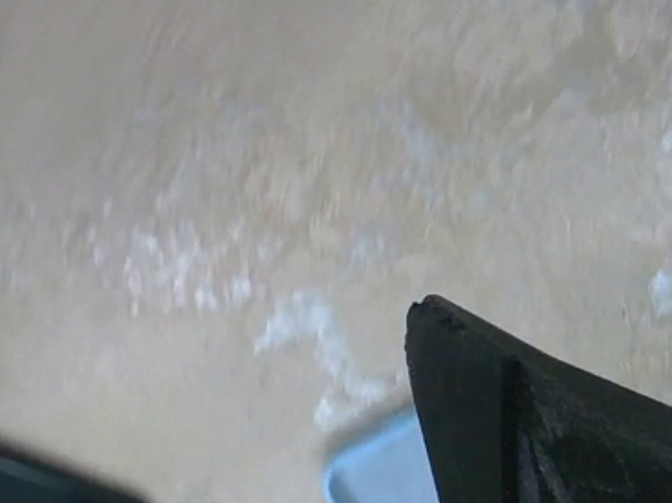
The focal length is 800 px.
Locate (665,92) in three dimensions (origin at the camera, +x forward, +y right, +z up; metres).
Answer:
(0.280, 0.104, 0.052)

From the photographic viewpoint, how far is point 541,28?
0.900 feet

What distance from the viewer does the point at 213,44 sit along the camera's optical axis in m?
0.276

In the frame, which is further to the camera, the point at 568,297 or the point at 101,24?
the point at 568,297

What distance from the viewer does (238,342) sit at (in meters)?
0.304

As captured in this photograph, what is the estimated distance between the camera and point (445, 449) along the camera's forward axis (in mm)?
135

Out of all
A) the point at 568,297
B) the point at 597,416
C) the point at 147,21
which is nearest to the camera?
the point at 597,416

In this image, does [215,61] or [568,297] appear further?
[568,297]

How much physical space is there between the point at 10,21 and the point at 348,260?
152 millimetres

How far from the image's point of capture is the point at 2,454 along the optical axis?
0.313 metres

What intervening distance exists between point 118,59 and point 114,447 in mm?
155

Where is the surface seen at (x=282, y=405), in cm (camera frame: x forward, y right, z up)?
(31.0, -2.2, -5.9)

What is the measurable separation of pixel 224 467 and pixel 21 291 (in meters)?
0.107

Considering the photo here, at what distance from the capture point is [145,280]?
29.8 centimetres

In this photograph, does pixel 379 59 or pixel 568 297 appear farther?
pixel 568 297

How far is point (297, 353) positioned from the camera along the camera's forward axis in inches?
11.99

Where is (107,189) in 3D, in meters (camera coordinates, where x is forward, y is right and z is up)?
(0.289, -0.086, 0.023)

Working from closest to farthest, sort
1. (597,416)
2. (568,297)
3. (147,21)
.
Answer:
(597,416)
(147,21)
(568,297)

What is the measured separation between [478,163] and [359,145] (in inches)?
1.60

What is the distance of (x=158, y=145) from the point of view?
11.20 inches

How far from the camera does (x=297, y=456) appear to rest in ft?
1.035

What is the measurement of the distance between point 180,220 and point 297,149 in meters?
0.051

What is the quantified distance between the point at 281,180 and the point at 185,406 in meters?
0.098
